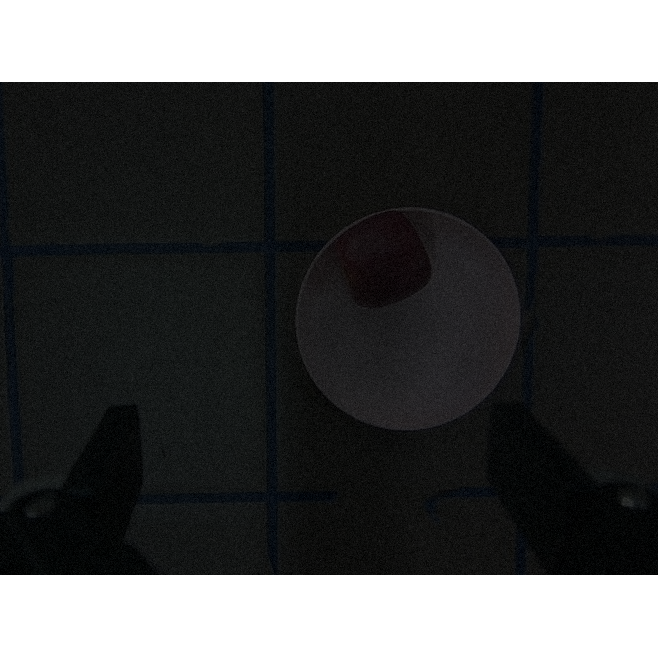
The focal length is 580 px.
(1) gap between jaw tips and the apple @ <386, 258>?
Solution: 0.307 metres
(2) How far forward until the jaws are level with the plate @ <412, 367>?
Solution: 0.359 metres
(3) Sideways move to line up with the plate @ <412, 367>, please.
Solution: Right: 0.109 metres
